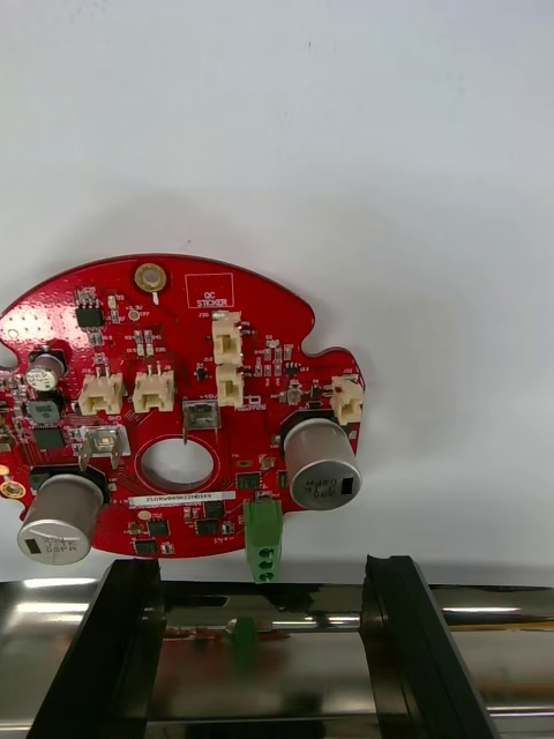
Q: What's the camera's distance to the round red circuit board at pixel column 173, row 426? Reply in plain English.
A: Close to 10.8 centimeters.
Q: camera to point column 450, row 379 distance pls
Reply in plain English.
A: About 12.1 centimeters from the camera.
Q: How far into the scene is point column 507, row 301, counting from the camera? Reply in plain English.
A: Depth: 11.5 centimeters.
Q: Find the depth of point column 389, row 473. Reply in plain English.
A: It's about 13.0 centimeters away.
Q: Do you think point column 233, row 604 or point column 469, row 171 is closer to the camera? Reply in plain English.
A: Should be point column 469, row 171.
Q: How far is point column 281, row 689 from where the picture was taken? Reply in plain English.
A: Somewhere near 12.2 centimeters.
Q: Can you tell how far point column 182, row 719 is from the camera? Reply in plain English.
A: The camera is 11.3 centimeters from point column 182, row 719.
